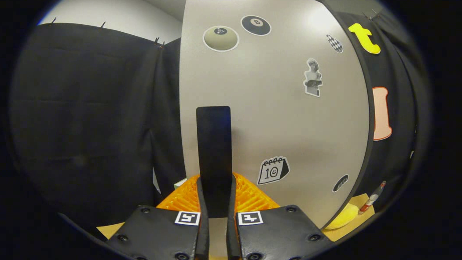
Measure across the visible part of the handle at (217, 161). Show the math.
Actual size ≈ 2.8 cm
Opposite edges: (199, 162), (232, 161)
Apparent size = √((232 - 199)² + (162 - 161)²) = 33 px
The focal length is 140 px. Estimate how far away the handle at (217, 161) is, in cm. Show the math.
Distance from the camera = focal length · actual size / apparent size = 140 · 2.8 / 33 = 11.9 cm
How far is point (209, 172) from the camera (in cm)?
11.8
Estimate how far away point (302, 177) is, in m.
0.155
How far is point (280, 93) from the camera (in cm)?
15.6
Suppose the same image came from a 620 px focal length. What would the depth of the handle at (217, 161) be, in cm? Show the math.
Distance from the camera = focal length · actual size / apparent size = 620 · 2.8 / 33 = 52.6 cm
